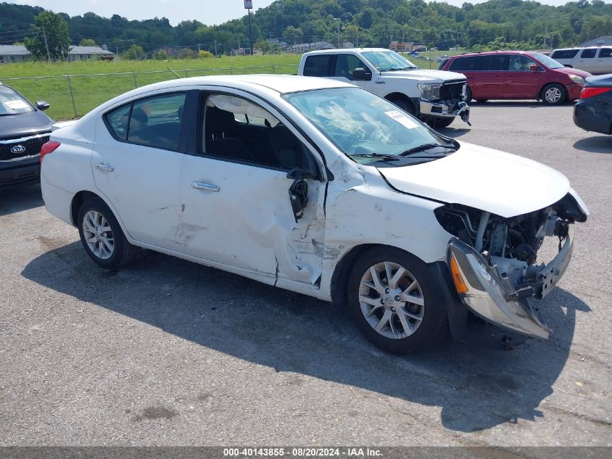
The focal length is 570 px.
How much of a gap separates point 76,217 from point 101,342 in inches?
77.2

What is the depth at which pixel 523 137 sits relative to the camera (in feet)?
40.1

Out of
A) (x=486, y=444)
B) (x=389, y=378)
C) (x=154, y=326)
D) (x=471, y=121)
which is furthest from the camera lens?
(x=471, y=121)

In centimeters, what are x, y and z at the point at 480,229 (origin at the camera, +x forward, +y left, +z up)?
(360, -111, 0)

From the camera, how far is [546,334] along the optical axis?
3489 millimetres

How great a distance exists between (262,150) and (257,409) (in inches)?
79.5

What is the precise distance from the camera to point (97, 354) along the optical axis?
4.08 meters

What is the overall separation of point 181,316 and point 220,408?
136 cm

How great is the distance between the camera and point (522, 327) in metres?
3.39

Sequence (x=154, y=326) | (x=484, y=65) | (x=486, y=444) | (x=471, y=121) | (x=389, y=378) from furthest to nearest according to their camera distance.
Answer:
(x=484, y=65)
(x=471, y=121)
(x=154, y=326)
(x=389, y=378)
(x=486, y=444)

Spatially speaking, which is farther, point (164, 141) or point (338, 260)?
point (164, 141)

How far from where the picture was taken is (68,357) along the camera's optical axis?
4056 mm

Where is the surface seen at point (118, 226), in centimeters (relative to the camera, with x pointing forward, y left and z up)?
(533, 176, 3)

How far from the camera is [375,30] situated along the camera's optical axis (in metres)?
63.2

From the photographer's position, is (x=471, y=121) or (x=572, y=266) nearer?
(x=572, y=266)

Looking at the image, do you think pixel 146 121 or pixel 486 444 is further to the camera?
pixel 146 121

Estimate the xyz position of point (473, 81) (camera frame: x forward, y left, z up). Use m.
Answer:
(18.59, -5.49, 4.84)

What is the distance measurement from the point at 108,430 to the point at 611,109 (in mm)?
10054

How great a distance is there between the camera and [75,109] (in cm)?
2083

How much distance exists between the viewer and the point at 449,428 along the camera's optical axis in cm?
310

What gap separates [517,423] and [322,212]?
1.79 meters

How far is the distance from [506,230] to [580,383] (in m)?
1.04

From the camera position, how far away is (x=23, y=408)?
11.4 feet
